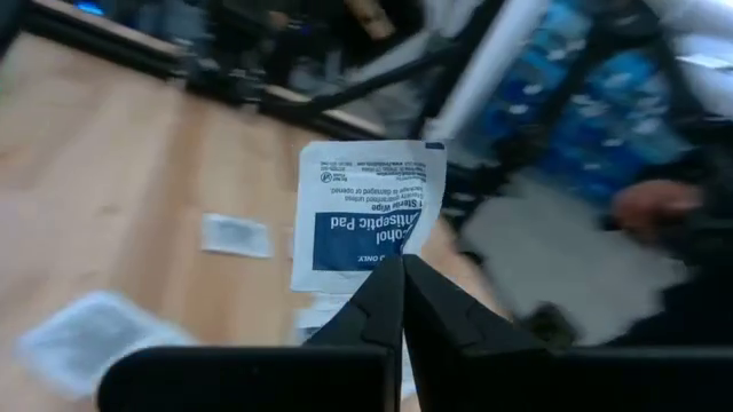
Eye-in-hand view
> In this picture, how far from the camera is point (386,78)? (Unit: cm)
Point (386,78) sits about 62.6 cm away.
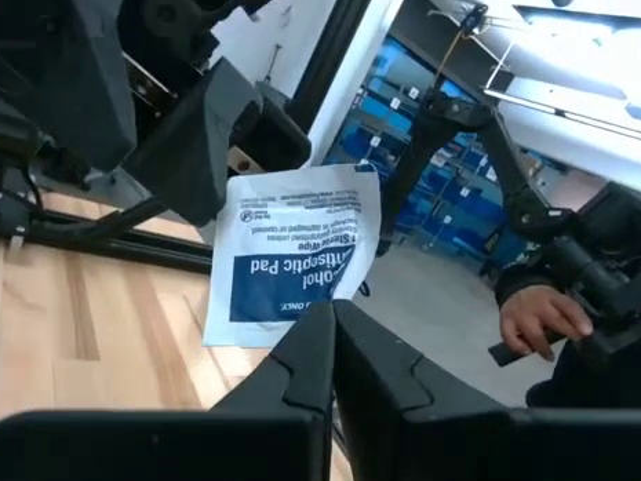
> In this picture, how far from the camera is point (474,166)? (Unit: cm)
Point (474,166) sits about 523.7 cm away.
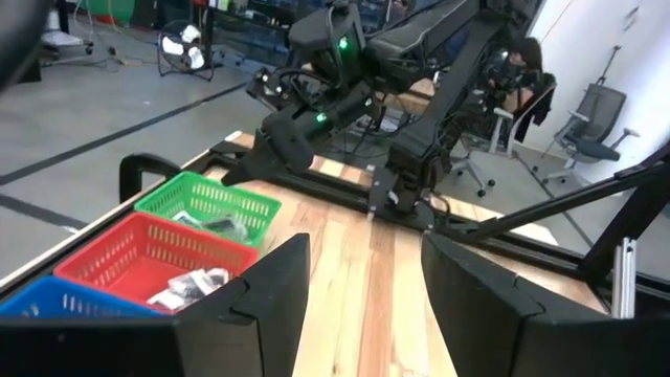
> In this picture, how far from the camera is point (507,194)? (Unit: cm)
Point (507,194) sits about 303.4 cm away.
